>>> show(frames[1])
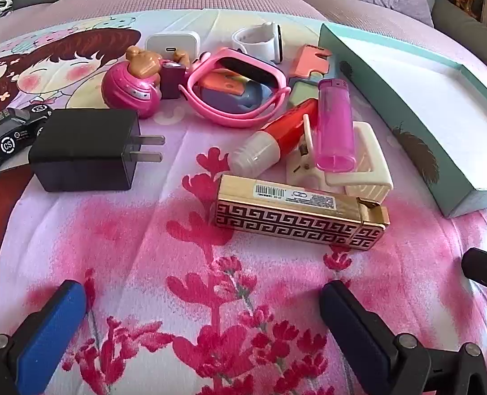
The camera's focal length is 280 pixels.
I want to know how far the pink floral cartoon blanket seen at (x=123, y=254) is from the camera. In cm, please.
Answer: 10.8 cm
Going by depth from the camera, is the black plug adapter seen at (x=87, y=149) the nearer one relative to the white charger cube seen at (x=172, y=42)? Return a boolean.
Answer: True
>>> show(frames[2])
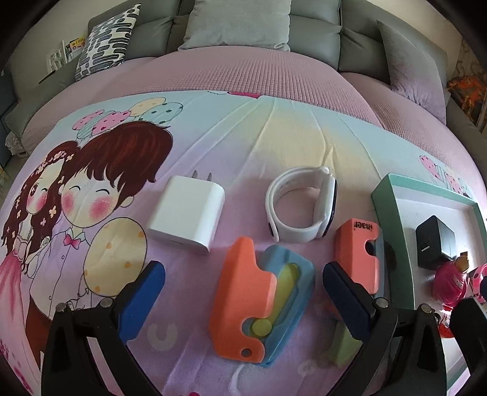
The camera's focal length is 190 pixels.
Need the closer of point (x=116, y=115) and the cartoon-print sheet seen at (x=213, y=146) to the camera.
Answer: The cartoon-print sheet seen at (x=213, y=146)
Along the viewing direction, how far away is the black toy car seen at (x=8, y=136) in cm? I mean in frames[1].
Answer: 12.4 cm
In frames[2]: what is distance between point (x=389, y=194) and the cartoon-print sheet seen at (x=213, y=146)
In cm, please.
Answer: 16.3 cm
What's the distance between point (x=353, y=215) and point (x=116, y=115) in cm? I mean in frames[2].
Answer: 33.0 cm
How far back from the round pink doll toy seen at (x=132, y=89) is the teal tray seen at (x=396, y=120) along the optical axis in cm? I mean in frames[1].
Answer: 3.8 cm
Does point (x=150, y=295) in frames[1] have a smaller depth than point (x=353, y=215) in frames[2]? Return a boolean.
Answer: True
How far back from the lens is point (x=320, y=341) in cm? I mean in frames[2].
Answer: 9.1 cm
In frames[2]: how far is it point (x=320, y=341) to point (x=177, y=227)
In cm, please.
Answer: 11.7 cm
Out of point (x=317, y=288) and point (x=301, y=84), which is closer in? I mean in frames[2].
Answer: Point (x=317, y=288)
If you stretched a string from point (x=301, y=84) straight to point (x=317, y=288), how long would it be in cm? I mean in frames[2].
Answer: 36.1 cm
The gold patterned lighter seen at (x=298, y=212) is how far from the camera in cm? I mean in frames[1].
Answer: 11.5 cm
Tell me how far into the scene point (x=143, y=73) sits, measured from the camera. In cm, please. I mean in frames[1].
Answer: 14.5 cm
